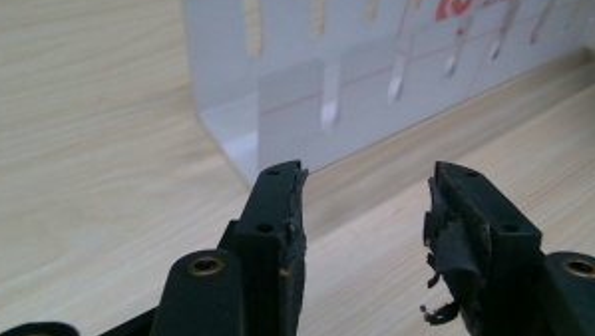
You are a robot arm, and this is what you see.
I'm wondering how far point (196, 58) is from point (412, 321).
A) 15 cm
B) 10 cm
A

Report the depth value at point (64, 108).
A) 37 cm
B) 24 cm
C) 15 cm
B

What's the camera's distance to point (395, 233)?
A) 20 cm
B) 11 cm
A

How much larger is the depth of point (582, 241) than that of point (412, 321)? Round it.
3 cm.

Quick one: point (269, 245) or point (166, 183), which is farther out from the camera?
A) point (269, 245)
B) point (166, 183)
B

